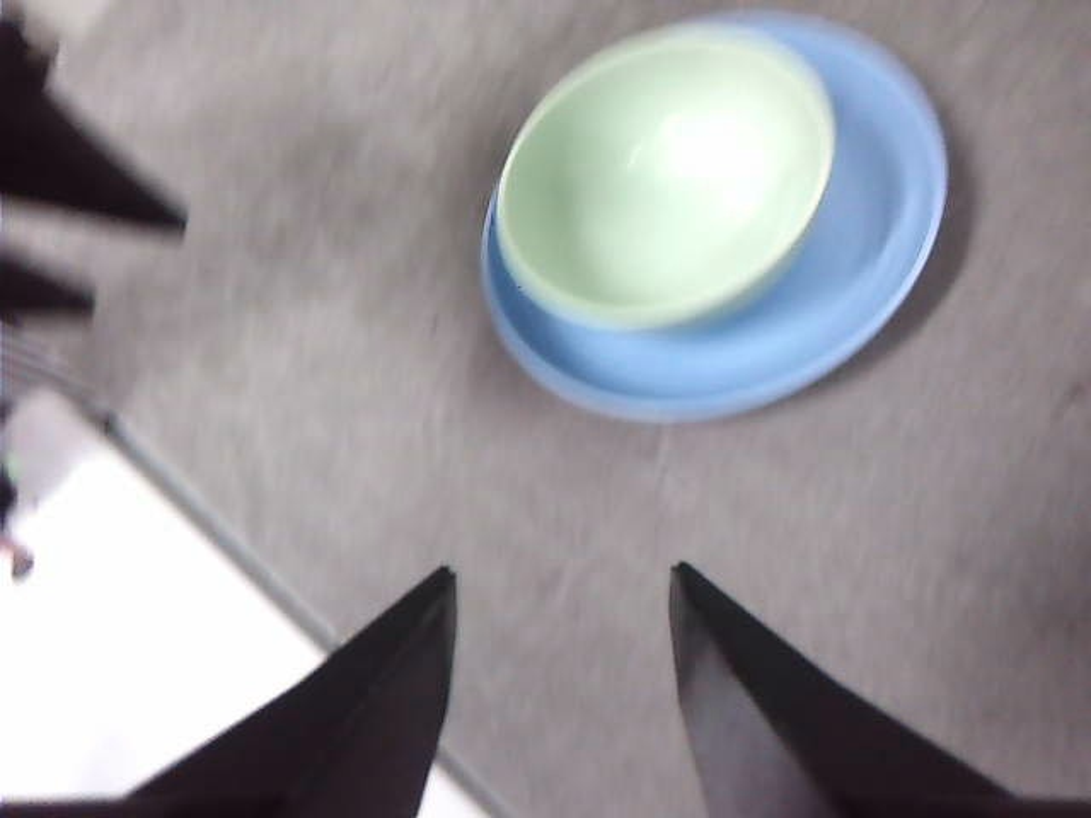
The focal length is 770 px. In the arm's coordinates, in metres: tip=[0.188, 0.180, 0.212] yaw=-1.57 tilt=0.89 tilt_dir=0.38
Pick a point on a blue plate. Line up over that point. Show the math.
Blue plate: pixel (728, 365)
Spot straight below the gripper: (774, 691)
Gap right in the picture ≈ -0.003 m
Gap up in the picture ≈ 0.128 m
Picture right, in the arm's axes = (cos(yaw), sin(yaw)) = (cos(-1.57), sin(-1.57)) = (0.001, -1.000)
Picture up, in the arm's axes = (-sin(yaw), cos(yaw)) = (1.000, 0.001)
Move = gap right · picture right + gap up · picture up = -0.003 · (0.001, -1.000) + 0.128 · (1.000, 0.001) = (0.128, 0.003) m
New position = tip + move = (0.188, 0.180) + (0.128, 0.003) = (0.316, 0.183) m
Length of the move = √(0.128² + 0.003²) = 0.128 m
Lined up before the move (within 0.02 m)? 0.128 ≥ 0.02, so no
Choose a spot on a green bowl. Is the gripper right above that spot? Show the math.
Green bowl: pixel (665, 178)
Spot straight below the gripper: (774, 691)
Gap right in the picture ≈ -0.022 m
Gap up in the picture ≈ 0.225 m
Picture right, in the arm's axes = (cos(yaw), sin(yaw)) = (cos(-1.57), sin(-1.57)) = (0.001, -1.000)
Picture up, in the arm's axes = (-sin(yaw), cos(yaw)) = (1.000, 0.001)
Move = gap right · picture right + gap up · picture up = -0.022 · (0.001, -1.000) + 0.225 · (1.000, 0.001) = (0.225, 0.022) m
New position = tip + move = (0.188, 0.180) + (0.225, 0.022) = (0.413, 0.202) m
Length of the move = √(0.225² + 0.022²) = 0.226 m
Lined up (within 0.02 m)? 0.226 ≥ 0.02, so no
